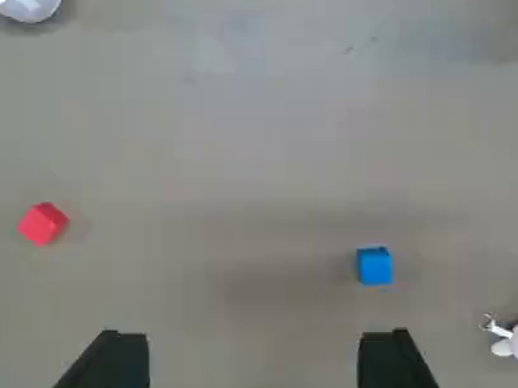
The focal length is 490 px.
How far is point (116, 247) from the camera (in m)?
0.608
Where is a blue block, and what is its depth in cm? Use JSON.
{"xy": [374, 261], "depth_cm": 57.6}
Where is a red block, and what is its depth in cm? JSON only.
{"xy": [43, 223], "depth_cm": 56.7}
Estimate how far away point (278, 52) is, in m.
0.575
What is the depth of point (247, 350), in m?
0.631
